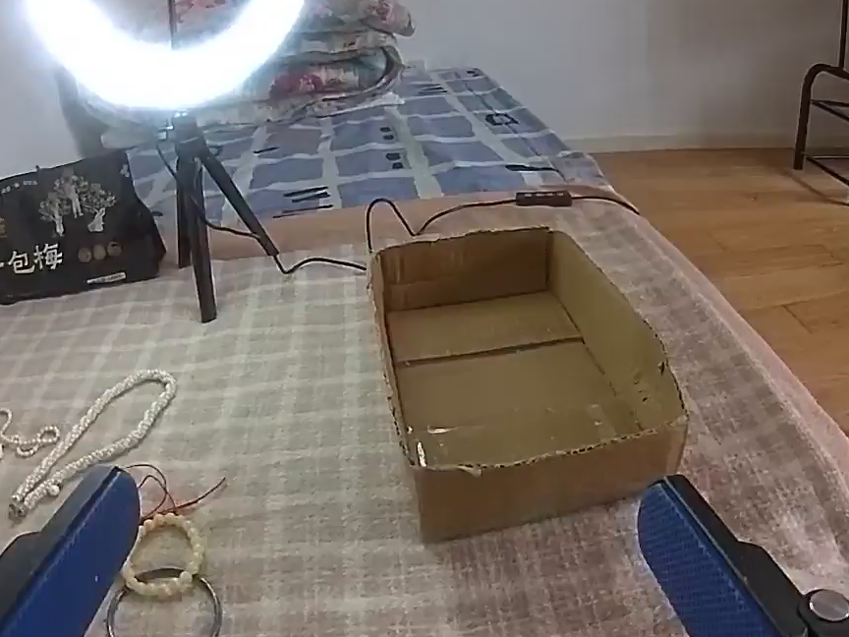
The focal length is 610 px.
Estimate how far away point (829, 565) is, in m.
0.257
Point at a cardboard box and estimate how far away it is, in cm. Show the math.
Position in the image: (534, 398)
Opposite edges: (390, 400), (657, 337)
Span in pixels = √((657 - 390)² + (400 - 337)²) = 274 px
Actual span ≈ 19.2 cm
Depth = focal length · actual span / span in pixels = 610 · 19.2 / 274 = 42.7 cm
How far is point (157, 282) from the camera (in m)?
0.642
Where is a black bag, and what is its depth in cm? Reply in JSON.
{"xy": [64, 229], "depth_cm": 61.5}
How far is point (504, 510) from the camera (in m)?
0.315
